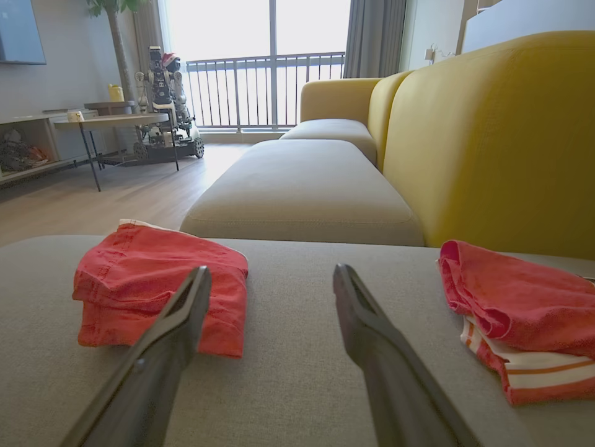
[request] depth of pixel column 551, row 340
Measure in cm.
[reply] 24.5cm from the camera.
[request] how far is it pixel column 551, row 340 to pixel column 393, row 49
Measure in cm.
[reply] That's roughly 379.5cm.
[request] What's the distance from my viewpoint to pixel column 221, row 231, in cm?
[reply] Roughly 68.1cm.
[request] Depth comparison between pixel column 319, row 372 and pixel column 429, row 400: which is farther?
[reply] Pixel column 319, row 372 lies farther out.
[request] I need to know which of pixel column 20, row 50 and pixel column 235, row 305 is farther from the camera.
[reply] That's pixel column 20, row 50.
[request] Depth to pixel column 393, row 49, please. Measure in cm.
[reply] Somewhere near 342.9cm.
